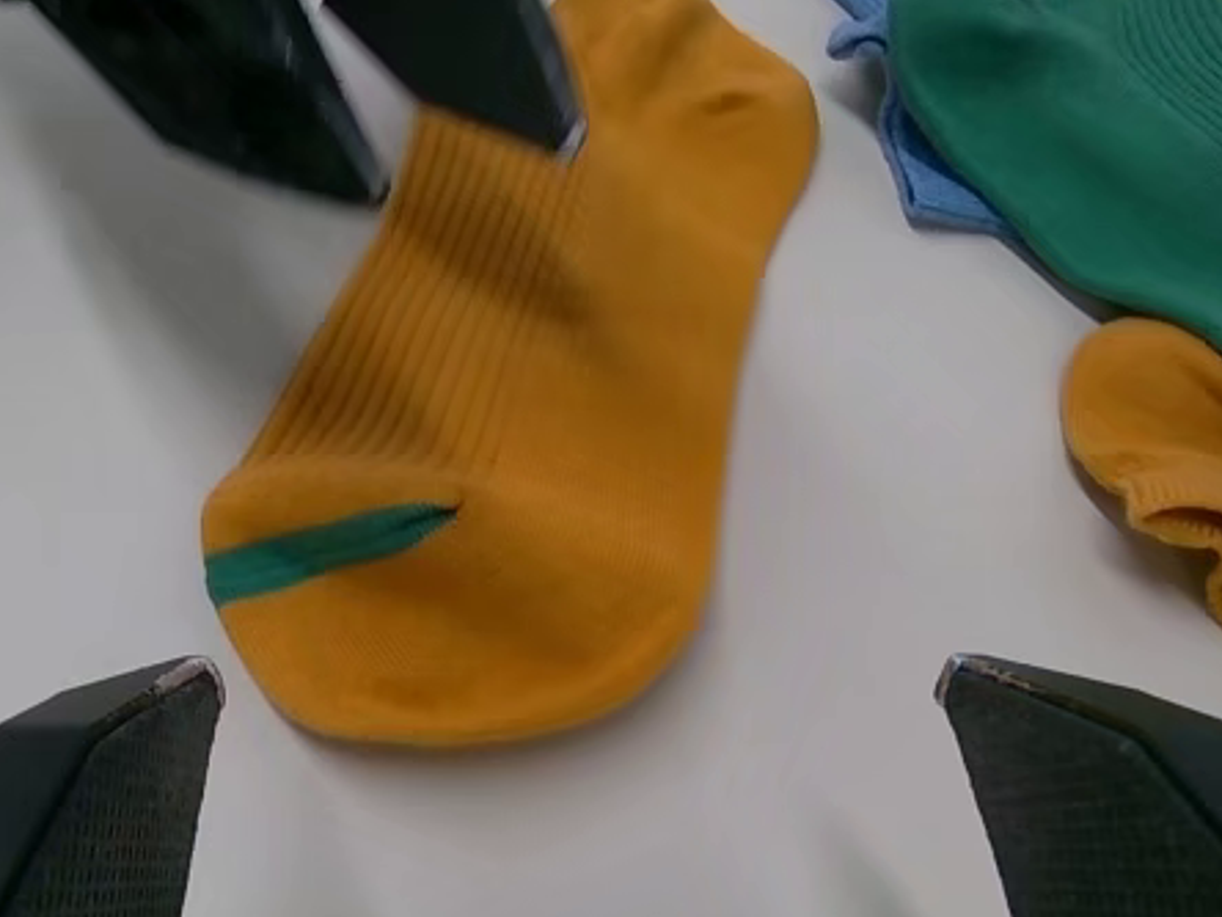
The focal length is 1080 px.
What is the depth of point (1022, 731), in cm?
8.9
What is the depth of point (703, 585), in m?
0.175
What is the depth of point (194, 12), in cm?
12.4
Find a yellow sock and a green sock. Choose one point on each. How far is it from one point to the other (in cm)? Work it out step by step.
Yellow sock: at (461, 532), depth ≈ 16.5 cm
Green sock: at (1102, 92), depth ≈ 22.7 cm
Gap across the image ≈ 16.7 cm
Depth gap = 22.7 − 16.5 = 6.2 cm
Straight-line distance = √(gap across the image² + depth gap²) = √(16.7² + 6.2²) = 17.8 cm
